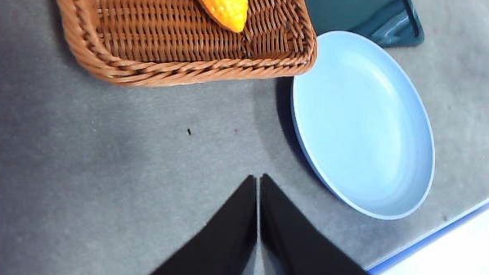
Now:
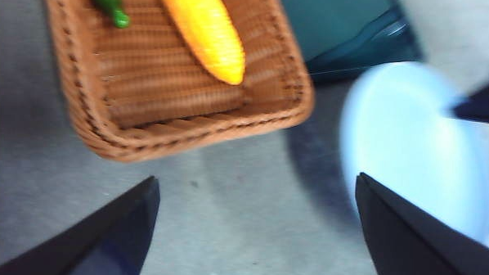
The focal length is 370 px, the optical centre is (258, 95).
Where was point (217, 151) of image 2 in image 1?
[214, 102]
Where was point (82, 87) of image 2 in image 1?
[79, 0]
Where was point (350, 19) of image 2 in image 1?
out of view
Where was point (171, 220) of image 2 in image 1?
[163, 165]
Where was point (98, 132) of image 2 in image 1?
[94, 49]
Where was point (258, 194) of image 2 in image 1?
[254, 149]
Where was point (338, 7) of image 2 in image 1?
out of view
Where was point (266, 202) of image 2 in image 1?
[262, 158]
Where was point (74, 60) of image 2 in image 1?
out of view
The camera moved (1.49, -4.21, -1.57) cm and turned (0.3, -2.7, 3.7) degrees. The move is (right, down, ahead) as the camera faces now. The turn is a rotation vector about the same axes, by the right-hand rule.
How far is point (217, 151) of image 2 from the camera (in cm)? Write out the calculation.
In image 1: (214, 102)
Lens distortion: small
Without the rotation = (214, 102) rotated by (-0.3, 2.7, -3.7) degrees = (232, 106)
Parallax in y = 106 - 151 = -45 px
Pixels from centre = 106 - 95 = 11 px
Depth = (focal length * move down - pixels from centre * move ahead) / parallax = (370 * (-4.21) - 11 * (-1.57)) / (-45) = (-1557.7 - (-17.27)) / (-45) = -1540.43 / (-45) = 34.2 cm
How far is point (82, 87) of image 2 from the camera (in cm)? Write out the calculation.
In image 1: (79, 0)
Lens distortion: small
Without the rotation = (79, 0) rotated by (-0.3, 2.7, -3.7) degrees = (95, 15)
Parallax in y = 15 - 87 = -72 px
Pixels from centre = 15 - 95 = -80 px
Depth = (focal length * move down - pixels from centre * move ahead) / parallax = (370 * (-4.21) - (-80) * (-1.57)) / (-72) = (-1557.7 - 125.6) / (-72) = -1683.3 / (-72) = 23.4 cm
